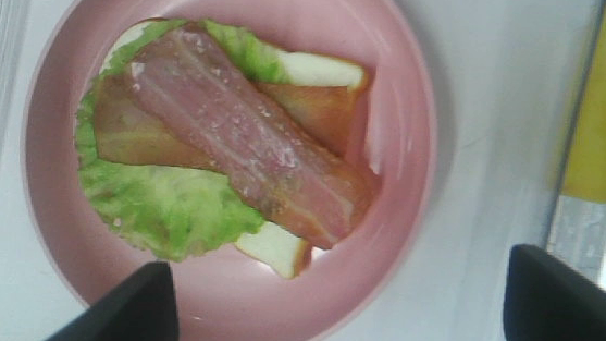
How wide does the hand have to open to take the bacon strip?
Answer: A grasp on the bacon strip requires a jaw opening of about 4.2 cm.
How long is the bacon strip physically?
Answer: Taking its longest dimension, the bacon strip measures about 13.2 cm.
